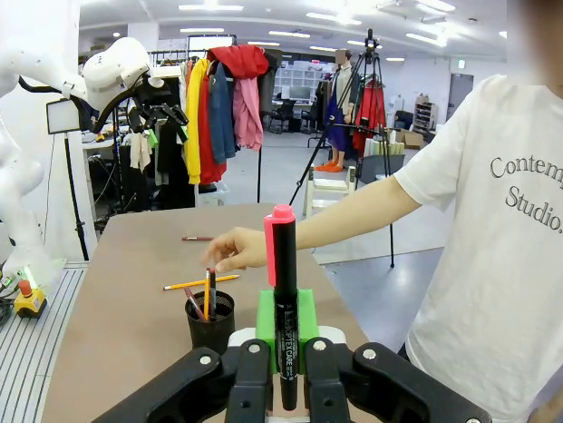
From the lens, the pink cap @ (x=283, y=213) is about 0.4 ft away.
Comparing how far point (x=213, y=23) and point (x=175, y=348) are from the camera, the farther is point (x=213, y=23).
The camera sees point (x=344, y=292) at a depth of 7.4 ft.
Of point (x=194, y=42) and point (x=545, y=358), the one with the larger depth is point (x=194, y=42).
In this image, the depth of point (x=558, y=296) is roughly 1.1 ft.
Point (x=175, y=348) lies at a distance from the pink cap @ (x=283, y=213) of about 1.7 ft.
